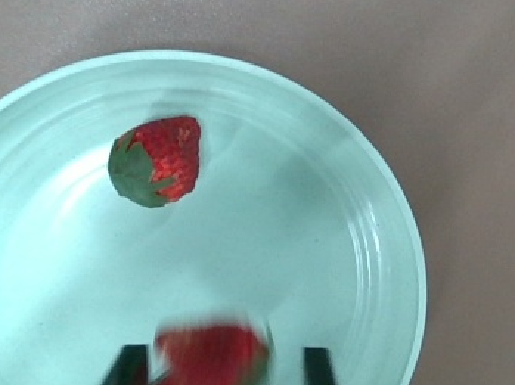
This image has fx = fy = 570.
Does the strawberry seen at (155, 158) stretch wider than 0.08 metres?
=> No
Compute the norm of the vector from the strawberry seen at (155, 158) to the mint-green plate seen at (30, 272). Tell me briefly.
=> Approximately 0.075 metres.
